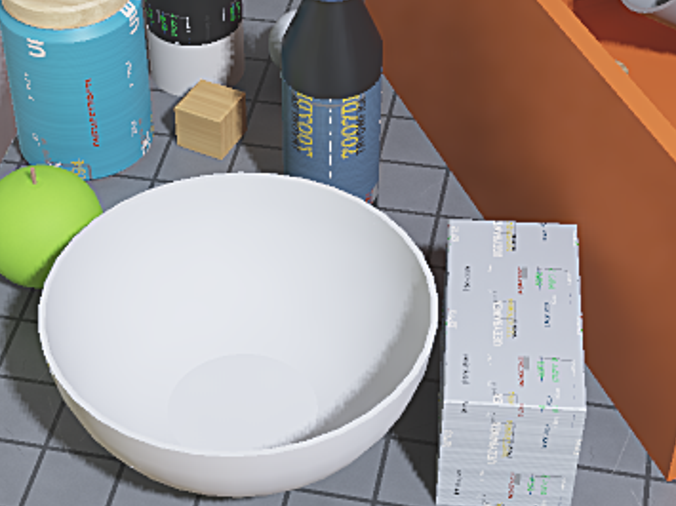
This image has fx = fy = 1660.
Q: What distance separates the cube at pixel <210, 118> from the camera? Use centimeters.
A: The camera is 97.6 centimetres from the cube at pixel <210, 118>.
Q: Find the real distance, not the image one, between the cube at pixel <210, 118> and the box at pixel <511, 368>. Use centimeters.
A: I get 28.8 centimetres.
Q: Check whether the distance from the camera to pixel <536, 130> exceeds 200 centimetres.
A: no
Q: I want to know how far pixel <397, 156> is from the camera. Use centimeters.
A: Estimated at 99.8 centimetres.
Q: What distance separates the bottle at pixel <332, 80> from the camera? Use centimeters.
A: Looks like 86.9 centimetres.
